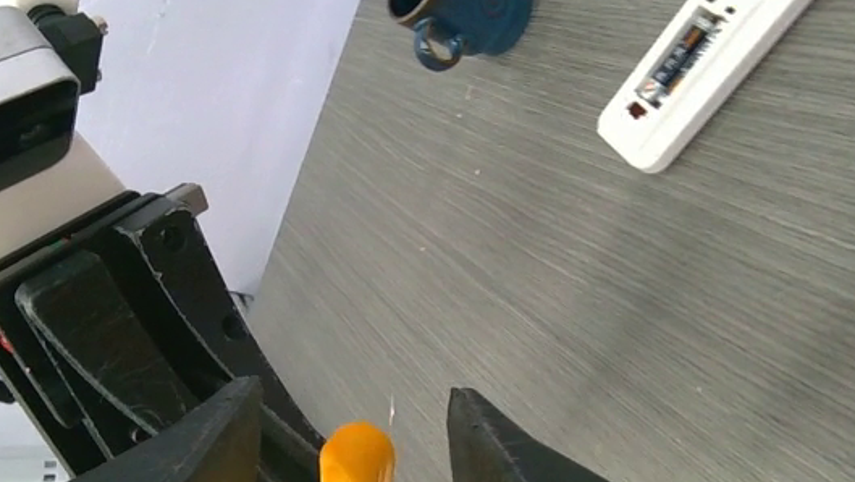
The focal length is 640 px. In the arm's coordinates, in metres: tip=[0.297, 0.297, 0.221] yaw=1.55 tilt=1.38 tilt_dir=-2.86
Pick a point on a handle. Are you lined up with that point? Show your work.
Handle: at (432, 60)
Going straight down, the gripper lands at: (777, 455)
Offset right in the image ≈ -0.124 m
Offset up in the image ≈ 0.254 m
Image right, in the arm's axes = (cos(yaw), sin(yaw)) = (cos(1.55), sin(1.55)) = (0.021, 1.000)
Image up, in the arm's axes = (-sin(yaw), cos(yaw)) = (-1.000, 0.021)
Move = offset right * image right + offset up * image up = -0.124 * (0.021, 1.000) + 0.254 * (-1.000, 0.021) = (-0.257, -0.119) m
Goal = tip + move = (0.297, 0.297) + (-0.257, -0.119) = (0.040, 0.178) m
Length of the move = sqrt((-0.257)^2 + (-0.119)^2) = 0.283 m
Lined up (within 0.02 m)? 0.283 >= 0.02, so no
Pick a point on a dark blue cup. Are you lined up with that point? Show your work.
Dark blue cup: at (464, 0)
Going straight down, the gripper lands at: (777, 455)
Offset right in the image ≈ -0.093 m
Offset up in the image ≈ 0.278 m
Image right, in the arm's axes = (cos(yaw), sin(yaw)) = (cos(1.55), sin(1.55)) = (0.021, 1.000)
Image up, in the arm's axes = (-sin(yaw), cos(yaw)) = (-1.000, 0.021)
Move = offset right * image right + offset up * image up = -0.093 * (0.021, 1.000) + 0.278 * (-1.000, 0.021) = (-0.280, -0.087) m
Goal = tip + move = (0.297, 0.297) + (-0.280, -0.087) = (0.017, 0.210) m
Length of the move = sqrt((-0.280)^2 + (-0.087)^2) = 0.293 m
Lined up (within 0.02 m)? 0.293 >= 0.02, so no
